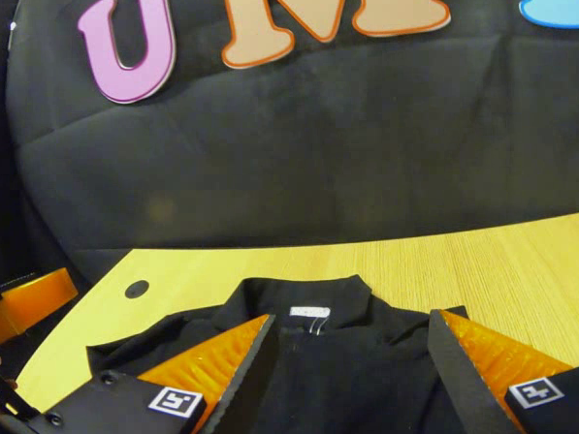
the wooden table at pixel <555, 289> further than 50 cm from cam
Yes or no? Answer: No.
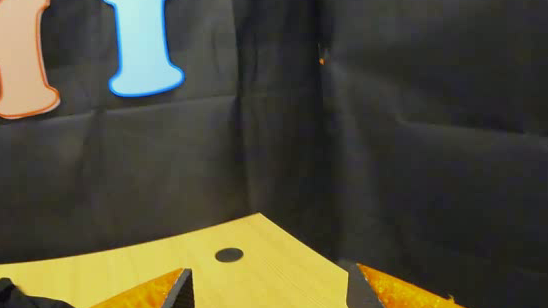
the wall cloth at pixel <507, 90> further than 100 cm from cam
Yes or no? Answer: No.
